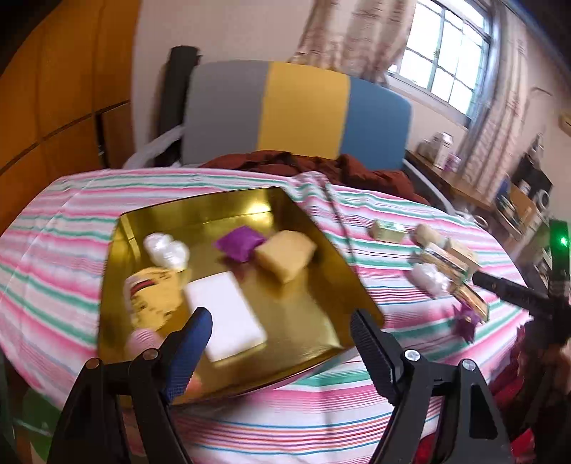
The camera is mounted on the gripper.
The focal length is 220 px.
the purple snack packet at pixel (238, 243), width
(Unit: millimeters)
50 millimetres.
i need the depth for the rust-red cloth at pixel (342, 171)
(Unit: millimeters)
808 millimetres.
